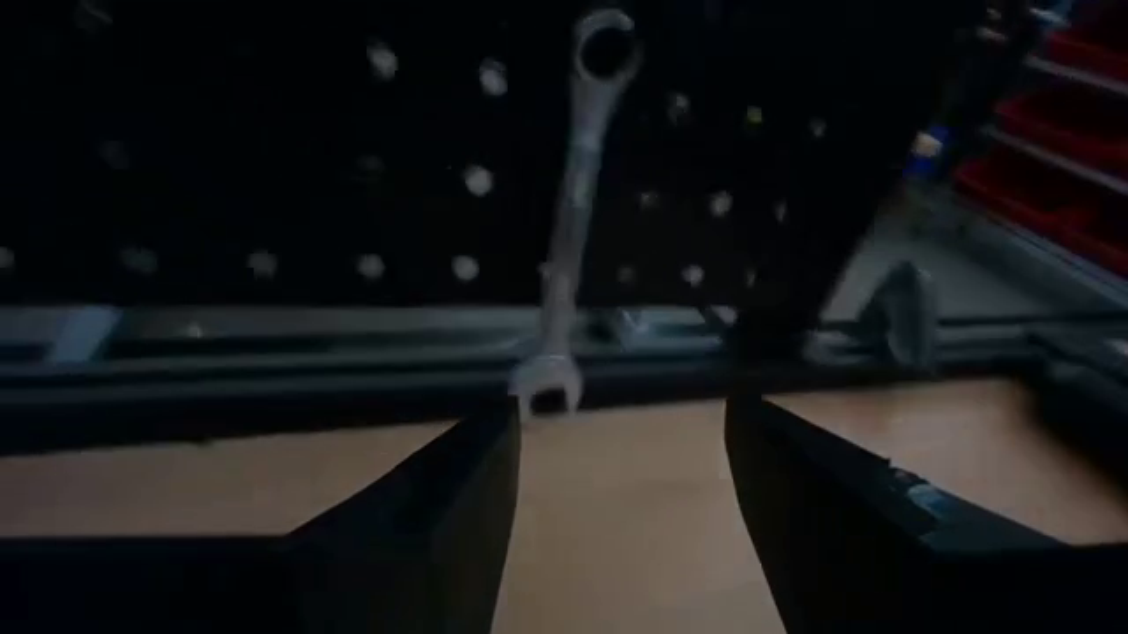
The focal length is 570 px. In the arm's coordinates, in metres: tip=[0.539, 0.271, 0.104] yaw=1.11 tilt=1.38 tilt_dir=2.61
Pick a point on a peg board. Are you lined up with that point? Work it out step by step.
Peg board: at (267, 161)
Where the gripper would land if lowered vertically: below the picture
Error right in the picture ≈ -0.102 m
Error up in the picture ≈ 0.084 m
Picture right, in the arm's axes = (cos(yaw), sin(yaw)) = (cos(1.11), sin(1.11)) = (0.445, 0.896)
Picture up, in the arm's axes = (-sin(yaw), cos(yaw)) = (-0.896, 0.445)
Move = error right * picture right + error up * picture up = -0.102 * (0.445, 0.896) + 0.084 * (-0.896, 0.445) = (-0.121, -0.054) m
Goal = tip + move = (0.539, 0.271) + (-0.121, -0.054) = (0.418, 0.217) m
Length of the move = sqrt((-0.121)^2 + (-0.054)^2) = 0.133 m
Lined up (within 0.02 m)? 0.133 >= 0.02, so no
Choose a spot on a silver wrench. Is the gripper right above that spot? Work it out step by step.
Silver wrench: at (568, 212)
Where the gripper would land if lowered vertically: below the picture
Error right in the picture ≈ -0.010 m
Error up in the picture ≈ 0.111 m
Picture right, in the arm's axes = (cos(yaw), sin(yaw)) = (cos(1.11), sin(1.11)) = (0.445, 0.896)
Picture up, in the arm's axes = (-sin(yaw), cos(yaw)) = (-0.896, 0.445)
Move = error right * picture right + error up * picture up = -0.010 * (0.445, 0.896) + 0.111 * (-0.896, 0.445) = (-0.104, 0.040) m
Goal = tip + move = (0.539, 0.271) + (-0.104, 0.040) = (0.435, 0.311) m
Length of the move = sqrt((-0.104)^2 + 0.040^2) = 0.111 m
Lined up (within 0.02 m)? 0.111 >= 0.02, so no
